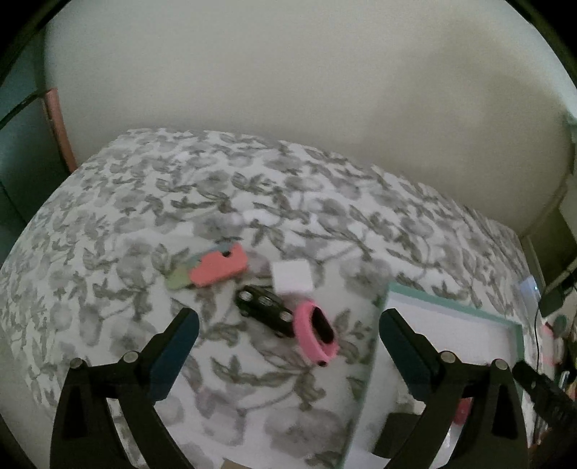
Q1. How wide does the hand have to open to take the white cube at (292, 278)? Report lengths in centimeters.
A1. 4.1 centimeters

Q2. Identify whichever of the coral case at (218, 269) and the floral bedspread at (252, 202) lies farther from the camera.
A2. the floral bedspread

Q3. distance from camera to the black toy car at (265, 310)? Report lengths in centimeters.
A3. 20.4 centimeters

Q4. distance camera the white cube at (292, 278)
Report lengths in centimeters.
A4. 23.0 centimeters

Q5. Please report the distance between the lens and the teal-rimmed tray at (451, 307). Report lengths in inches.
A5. 8.8 inches

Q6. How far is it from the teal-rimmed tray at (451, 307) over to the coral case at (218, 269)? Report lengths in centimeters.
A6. 29.5 centimeters

